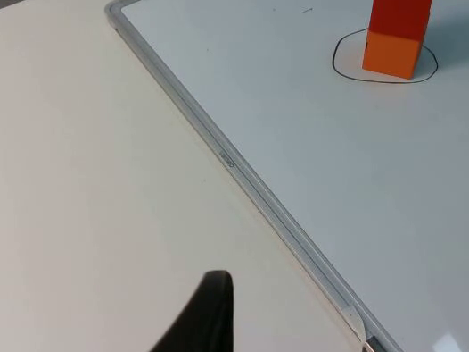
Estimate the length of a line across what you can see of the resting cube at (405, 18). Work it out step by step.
Actual size ≈ 5.1 cm
Opposite edges: (372, 11), (427, 23)
Size in pixels = √((427 − 372)² + (23 − 11)²) = 56 px
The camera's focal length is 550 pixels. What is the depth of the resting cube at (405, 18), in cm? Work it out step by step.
Depth = focal length × actual size ÷ size in pixels = 550 × 5.1 ÷ 56 = 50.1 cm
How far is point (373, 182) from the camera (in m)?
0.474
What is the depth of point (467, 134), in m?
0.506
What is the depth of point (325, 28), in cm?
61.8
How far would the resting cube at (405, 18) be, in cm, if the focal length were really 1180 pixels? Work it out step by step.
Depth = focal length × actual size ÷ size in pixels = 1180 × 5.1 ÷ 56 = 107.5 cm
